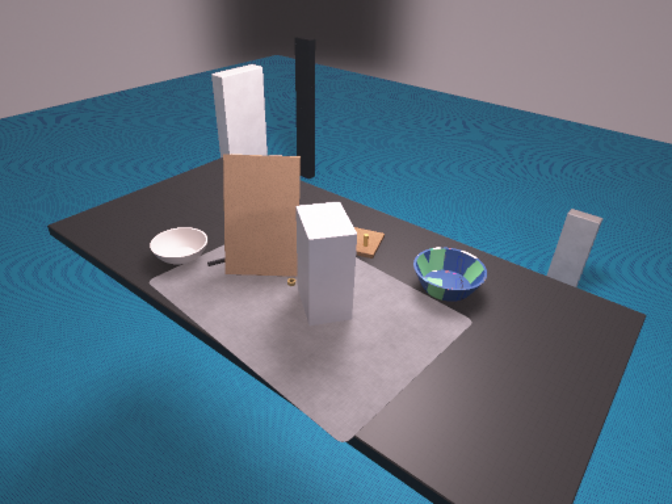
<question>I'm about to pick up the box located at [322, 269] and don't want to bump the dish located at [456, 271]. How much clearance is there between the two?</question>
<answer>0.145 m.</answer>
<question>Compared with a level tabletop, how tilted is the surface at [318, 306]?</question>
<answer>90 degrees.</answer>
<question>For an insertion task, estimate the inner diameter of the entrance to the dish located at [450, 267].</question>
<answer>0.134 m.</answer>
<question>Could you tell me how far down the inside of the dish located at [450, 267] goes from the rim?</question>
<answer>0.041 m.</answer>
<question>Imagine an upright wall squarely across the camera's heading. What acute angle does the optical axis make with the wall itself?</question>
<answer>56 degrees.</answer>
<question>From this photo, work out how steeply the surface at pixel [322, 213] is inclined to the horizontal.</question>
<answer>0 degrees.</answer>
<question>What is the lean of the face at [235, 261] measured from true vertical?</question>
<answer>22 degrees.</answer>
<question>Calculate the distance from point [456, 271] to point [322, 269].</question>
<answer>0.344 m.</answer>
